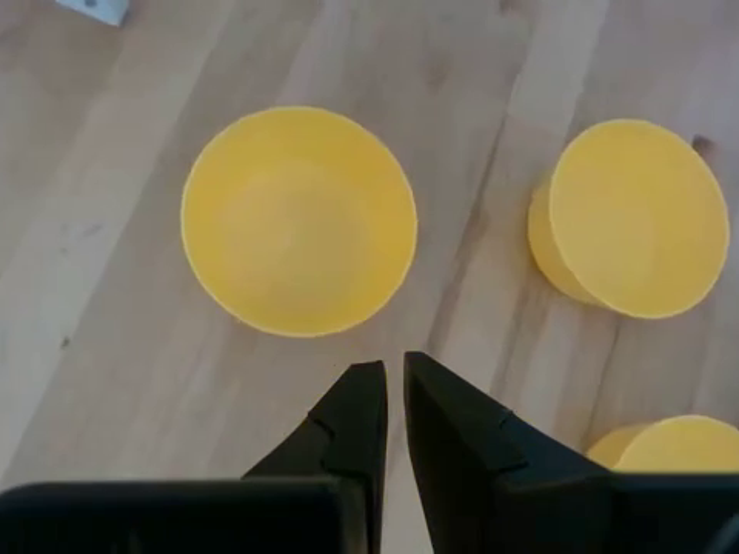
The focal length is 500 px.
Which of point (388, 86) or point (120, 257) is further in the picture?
point (388, 86)

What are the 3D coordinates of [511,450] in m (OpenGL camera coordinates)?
(0.018, -0.022, -0.064)

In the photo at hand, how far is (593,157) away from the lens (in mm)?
325

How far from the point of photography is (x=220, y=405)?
0.894 ft

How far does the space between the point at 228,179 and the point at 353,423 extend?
0.740 ft

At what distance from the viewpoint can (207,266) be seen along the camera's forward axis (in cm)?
25.0

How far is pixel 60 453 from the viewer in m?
0.250

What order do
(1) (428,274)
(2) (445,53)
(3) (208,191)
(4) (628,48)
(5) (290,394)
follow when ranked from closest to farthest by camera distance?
(3) (208,191) < (5) (290,394) < (1) (428,274) < (2) (445,53) < (4) (628,48)

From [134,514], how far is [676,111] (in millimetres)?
444

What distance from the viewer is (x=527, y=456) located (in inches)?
2.46

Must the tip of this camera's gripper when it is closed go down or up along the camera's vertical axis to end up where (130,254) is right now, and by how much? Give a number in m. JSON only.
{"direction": "up", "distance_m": 0.033}

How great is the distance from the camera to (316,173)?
298 millimetres

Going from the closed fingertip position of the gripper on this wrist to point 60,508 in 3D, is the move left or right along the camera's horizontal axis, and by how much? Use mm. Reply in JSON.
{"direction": "left", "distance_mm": 26}

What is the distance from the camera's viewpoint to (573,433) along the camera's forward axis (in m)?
0.320

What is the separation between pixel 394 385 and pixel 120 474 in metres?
0.158

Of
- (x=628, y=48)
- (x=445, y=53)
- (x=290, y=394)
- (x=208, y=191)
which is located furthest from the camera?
(x=628, y=48)

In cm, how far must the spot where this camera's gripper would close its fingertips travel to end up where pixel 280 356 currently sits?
18.5

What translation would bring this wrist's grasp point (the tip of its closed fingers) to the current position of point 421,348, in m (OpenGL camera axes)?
(0.027, -0.023, -0.195)

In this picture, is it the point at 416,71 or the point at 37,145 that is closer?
the point at 37,145

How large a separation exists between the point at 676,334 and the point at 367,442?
1.151ft

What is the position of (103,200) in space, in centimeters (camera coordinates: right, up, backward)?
(-15.0, 4.3, -27.4)

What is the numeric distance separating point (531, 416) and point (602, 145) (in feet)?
0.571

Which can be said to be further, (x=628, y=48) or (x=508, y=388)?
(x=628, y=48)

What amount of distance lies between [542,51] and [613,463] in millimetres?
275

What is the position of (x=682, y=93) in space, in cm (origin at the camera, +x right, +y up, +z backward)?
(23.3, 13.7, -38.3)

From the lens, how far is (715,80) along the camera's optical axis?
15.48 inches

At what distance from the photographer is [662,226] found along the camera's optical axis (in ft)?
1.113
